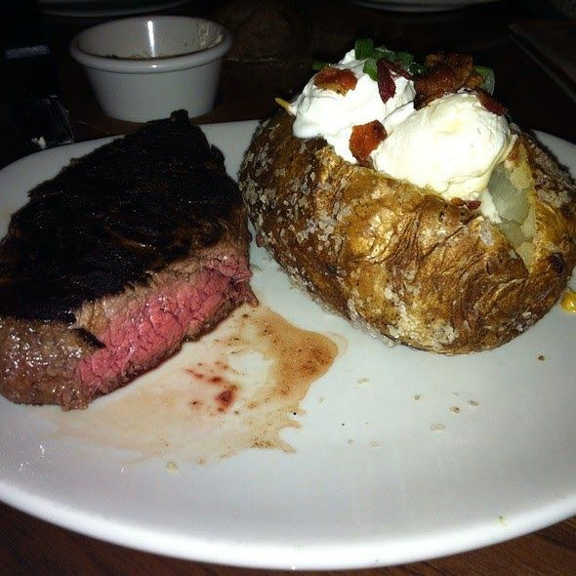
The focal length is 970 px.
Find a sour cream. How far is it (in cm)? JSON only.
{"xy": [414, 135], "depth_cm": 28.0}
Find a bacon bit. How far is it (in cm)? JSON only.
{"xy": [444, 77], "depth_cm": 29.2}
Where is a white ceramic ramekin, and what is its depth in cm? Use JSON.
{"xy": [152, 64], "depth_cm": 44.0}
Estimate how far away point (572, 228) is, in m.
0.29
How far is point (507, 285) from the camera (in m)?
0.28
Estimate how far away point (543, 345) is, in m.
0.31
